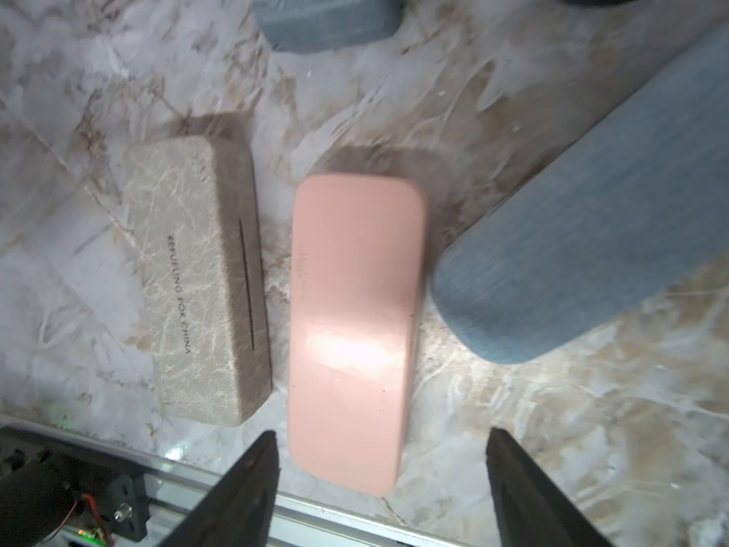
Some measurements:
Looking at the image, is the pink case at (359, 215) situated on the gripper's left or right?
left
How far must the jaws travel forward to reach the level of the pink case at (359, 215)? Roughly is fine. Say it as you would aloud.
seventy-nine millimetres
